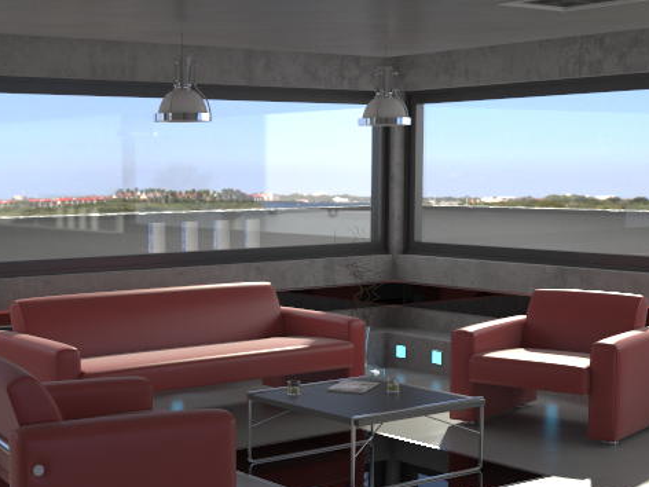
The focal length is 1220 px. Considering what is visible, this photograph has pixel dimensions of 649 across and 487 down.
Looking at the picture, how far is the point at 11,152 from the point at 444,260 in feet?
13.2

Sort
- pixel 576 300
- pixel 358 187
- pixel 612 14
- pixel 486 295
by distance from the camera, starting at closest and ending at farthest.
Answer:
pixel 612 14, pixel 576 300, pixel 486 295, pixel 358 187

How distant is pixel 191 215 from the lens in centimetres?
1014

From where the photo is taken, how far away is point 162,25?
7.46 meters

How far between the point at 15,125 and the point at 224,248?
2196 mm

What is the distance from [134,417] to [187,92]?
10.2ft

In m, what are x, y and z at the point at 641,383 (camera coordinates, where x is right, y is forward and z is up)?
(2.04, 8.17, -0.91)

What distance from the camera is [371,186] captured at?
11457 millimetres

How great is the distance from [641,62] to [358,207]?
2.95 m

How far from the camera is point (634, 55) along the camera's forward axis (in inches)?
374

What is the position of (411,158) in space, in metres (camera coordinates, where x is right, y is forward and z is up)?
(0.79, 11.46, 0.77)

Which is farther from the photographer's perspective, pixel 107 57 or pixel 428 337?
pixel 428 337

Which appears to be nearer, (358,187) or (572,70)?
(572,70)

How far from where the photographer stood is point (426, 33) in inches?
324

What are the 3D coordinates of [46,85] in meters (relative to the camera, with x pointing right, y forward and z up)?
(-2.11, 9.14, 1.20)

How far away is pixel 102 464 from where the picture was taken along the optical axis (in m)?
5.17

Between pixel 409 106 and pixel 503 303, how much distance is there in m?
2.13

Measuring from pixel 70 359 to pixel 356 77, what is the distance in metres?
4.62

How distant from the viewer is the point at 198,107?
7883 millimetres

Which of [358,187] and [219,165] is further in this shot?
[358,187]

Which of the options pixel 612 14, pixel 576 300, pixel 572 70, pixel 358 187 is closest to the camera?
pixel 612 14

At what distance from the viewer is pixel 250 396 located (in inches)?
287

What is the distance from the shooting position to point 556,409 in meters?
9.14
